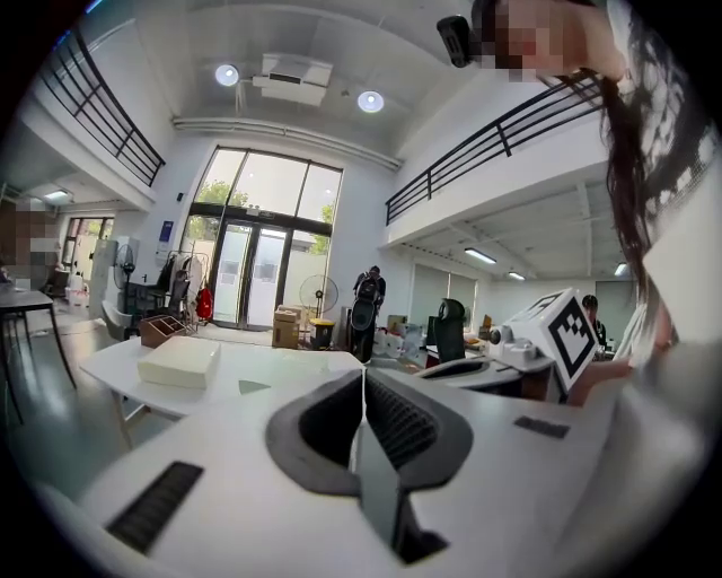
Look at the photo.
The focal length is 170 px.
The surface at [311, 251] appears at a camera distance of 3.86 m.
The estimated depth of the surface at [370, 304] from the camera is 2.40 m.
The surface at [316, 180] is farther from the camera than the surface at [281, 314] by 1.02 m.
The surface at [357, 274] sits 3.93 m from the camera.
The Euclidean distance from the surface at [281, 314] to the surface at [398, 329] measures 2.67 m.
